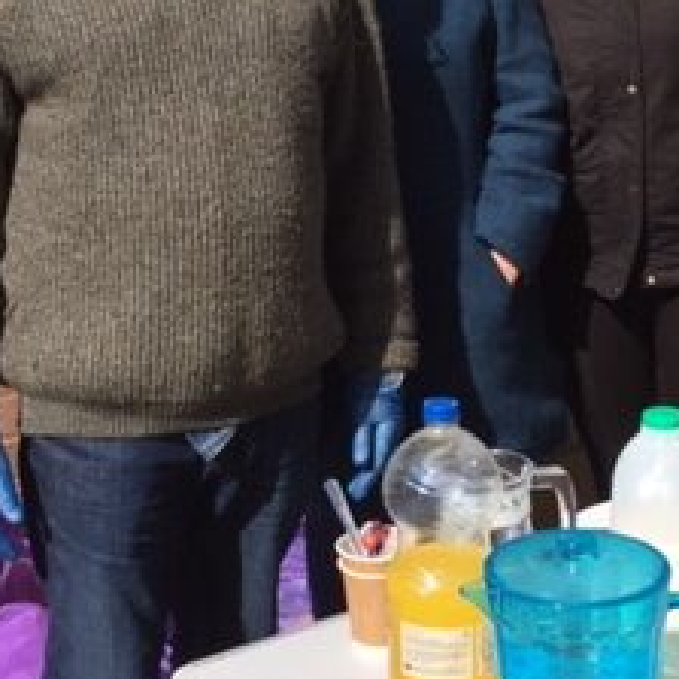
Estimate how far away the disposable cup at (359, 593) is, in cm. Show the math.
Edge pixels: (364, 548), (362, 646)
Physical span ≈ 11.8 cm
Span in pixels = sqrt((364 - 362)^2 + (646 - 548)^2) = 98 px
Focal length ≈ 1570 px
Depth = focal length * physical span / span in pixels = 1570 * 11.8 / 98 = 189.0 cm
